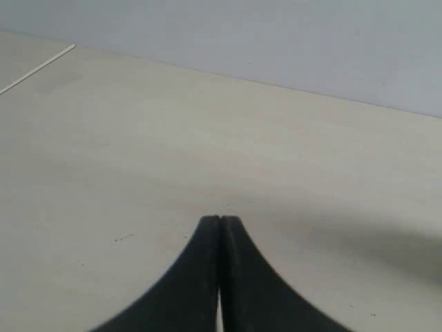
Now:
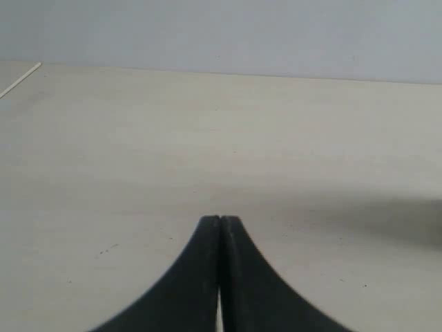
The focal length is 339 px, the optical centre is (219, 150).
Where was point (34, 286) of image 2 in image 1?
[48, 263]
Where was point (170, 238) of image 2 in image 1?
[185, 237]
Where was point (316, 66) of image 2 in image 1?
[346, 87]
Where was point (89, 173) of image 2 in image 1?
[112, 160]
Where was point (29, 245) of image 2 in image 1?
[47, 222]
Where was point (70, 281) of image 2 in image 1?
[84, 263]
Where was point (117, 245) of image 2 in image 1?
[133, 235]
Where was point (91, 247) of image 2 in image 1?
[107, 233]
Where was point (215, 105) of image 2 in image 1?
[241, 111]
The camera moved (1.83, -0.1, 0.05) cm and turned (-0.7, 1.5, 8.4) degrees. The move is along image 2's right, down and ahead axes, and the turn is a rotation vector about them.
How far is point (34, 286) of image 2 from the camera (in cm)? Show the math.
Same point in image 1: (48, 263)
Lens distortion: small
Corrected for the turn = (48, 263) rotated by (0.7, -1.5, -8.4) degrees = (56, 284)
Shift in x = 56 − 34 = 22 px
Pixels from centre = 56 − 219 = -163 px
Depth = (focal length × move right − pixels from centre × move ahead) ÷ shift = (339 × 1.83 − (-163) × 0.05) ÷ 22 = (620.37 − (-8.15)) ÷ 22 = 628.52 ÷ 22 = 28.6 cm
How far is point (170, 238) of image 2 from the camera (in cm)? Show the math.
Same point in image 1: (185, 237)
Lens distortion: small
Corrected for the turn = (185, 237) rotated by (0.7, -1.5, -8.4) degrees = (189, 237)
Shift in x = 189 − 170 = 19 px
Pixels from centre = 189 − 219 = -30 px
Depth = (focal length × move right − pixels from centre × move ahead) ÷ shift = (339 × 1.83 − (-30) × 0.05) ÷ 19 = (620.37 − (-1.5)) ÷ 19 = 621.87 ÷ 19 = 32.7 cm
